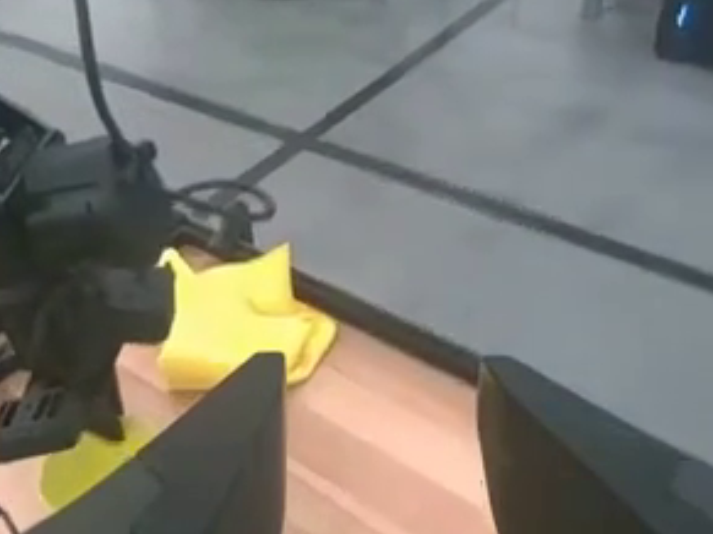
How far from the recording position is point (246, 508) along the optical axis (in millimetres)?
74

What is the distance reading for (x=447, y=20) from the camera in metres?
3.23

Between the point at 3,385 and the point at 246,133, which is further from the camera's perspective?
the point at 246,133

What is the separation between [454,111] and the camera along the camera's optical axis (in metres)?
2.71

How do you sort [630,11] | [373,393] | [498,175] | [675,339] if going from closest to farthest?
[373,393] < [675,339] < [498,175] < [630,11]

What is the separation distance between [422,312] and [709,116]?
4.217ft

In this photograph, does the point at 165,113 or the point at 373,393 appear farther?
the point at 165,113

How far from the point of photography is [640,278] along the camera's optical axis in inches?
81.04

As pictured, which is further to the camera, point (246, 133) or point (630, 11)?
point (630, 11)

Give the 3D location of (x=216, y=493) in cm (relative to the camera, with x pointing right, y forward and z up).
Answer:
(-1.2, 6.7, -1.9)

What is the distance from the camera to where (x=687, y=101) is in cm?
268.8

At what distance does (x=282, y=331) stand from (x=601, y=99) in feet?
7.44

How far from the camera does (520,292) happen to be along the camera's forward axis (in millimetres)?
2036

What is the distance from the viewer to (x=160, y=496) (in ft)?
0.22

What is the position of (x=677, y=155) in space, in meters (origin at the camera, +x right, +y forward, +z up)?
(0.957, 2.467, 0.335)

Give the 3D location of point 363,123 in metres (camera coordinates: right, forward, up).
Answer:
(0.020, 2.664, 0.470)

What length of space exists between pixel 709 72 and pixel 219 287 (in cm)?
256.6

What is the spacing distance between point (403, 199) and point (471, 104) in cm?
57.9

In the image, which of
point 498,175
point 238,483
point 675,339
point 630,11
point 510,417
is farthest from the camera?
point 630,11

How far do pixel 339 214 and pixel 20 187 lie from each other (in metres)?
1.88

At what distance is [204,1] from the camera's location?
3483 mm

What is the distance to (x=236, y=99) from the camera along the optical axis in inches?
111.45

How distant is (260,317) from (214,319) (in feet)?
0.14
